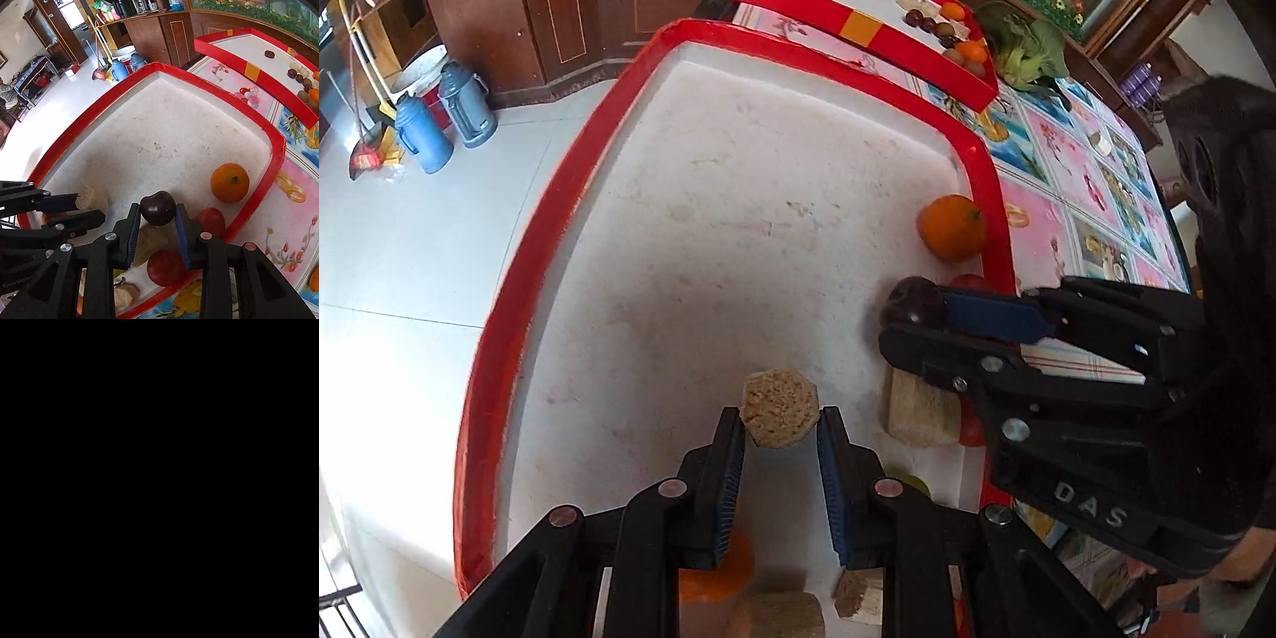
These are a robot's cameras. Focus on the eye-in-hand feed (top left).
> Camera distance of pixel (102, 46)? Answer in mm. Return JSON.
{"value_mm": 1394}
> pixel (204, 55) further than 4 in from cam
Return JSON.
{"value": true}
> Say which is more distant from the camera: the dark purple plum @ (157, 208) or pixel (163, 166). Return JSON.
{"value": "pixel (163, 166)"}
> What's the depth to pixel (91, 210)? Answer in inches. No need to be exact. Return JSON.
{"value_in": 5}
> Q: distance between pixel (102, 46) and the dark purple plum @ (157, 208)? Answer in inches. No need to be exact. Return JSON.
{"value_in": 82}
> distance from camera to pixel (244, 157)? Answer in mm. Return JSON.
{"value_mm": 142}
